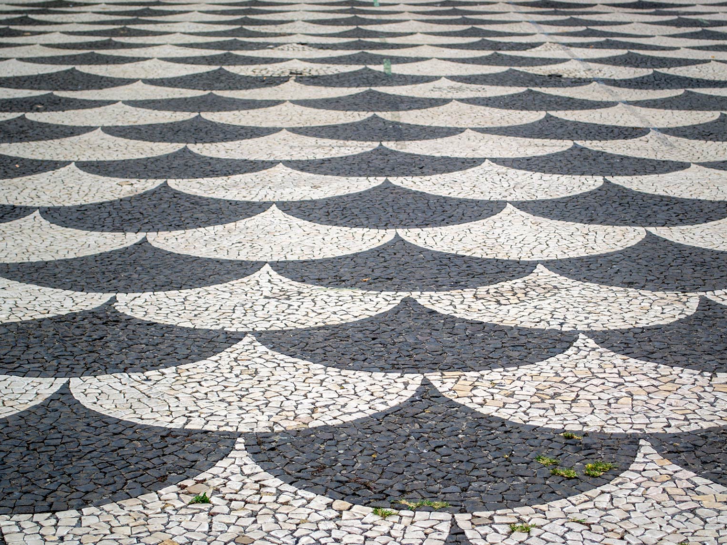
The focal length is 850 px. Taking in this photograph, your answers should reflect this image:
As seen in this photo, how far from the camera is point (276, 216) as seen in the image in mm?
2817

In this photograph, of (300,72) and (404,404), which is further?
(300,72)

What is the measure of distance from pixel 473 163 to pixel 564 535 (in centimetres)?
216

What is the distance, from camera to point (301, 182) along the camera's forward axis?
3137mm

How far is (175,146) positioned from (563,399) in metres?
2.31

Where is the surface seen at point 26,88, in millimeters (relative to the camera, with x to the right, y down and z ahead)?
(-1802, -986, 4580)

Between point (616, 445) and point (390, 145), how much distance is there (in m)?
2.18

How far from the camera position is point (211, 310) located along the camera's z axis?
2.17 metres

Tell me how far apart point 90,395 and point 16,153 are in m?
2.04

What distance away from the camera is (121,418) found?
170cm

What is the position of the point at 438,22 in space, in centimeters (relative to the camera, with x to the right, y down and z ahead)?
(59, -196, 670)

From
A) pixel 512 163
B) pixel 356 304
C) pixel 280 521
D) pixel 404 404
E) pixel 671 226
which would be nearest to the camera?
pixel 280 521

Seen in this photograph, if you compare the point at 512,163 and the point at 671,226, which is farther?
the point at 512,163

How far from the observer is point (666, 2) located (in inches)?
304

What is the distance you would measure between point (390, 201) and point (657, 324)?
1129mm

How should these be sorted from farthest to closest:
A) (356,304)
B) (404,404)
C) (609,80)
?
(609,80)
(356,304)
(404,404)

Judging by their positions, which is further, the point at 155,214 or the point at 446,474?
the point at 155,214

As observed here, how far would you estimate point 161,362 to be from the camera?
6.27 feet

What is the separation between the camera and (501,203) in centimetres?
291

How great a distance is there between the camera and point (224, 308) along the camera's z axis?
85.9 inches

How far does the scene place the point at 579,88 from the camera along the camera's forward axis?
4.54 m

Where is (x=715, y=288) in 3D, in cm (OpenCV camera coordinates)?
(94, 4, 227)

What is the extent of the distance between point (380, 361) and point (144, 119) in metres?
2.49
